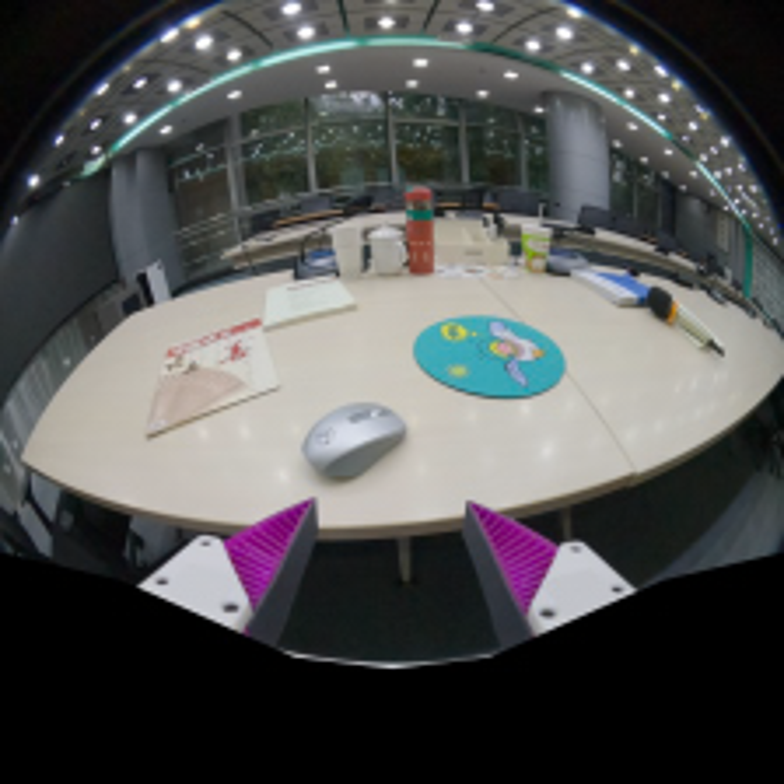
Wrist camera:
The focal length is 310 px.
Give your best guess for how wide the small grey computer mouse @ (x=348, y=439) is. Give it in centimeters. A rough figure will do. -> roughly 6cm
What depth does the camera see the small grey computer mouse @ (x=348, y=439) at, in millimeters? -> roughly 258mm
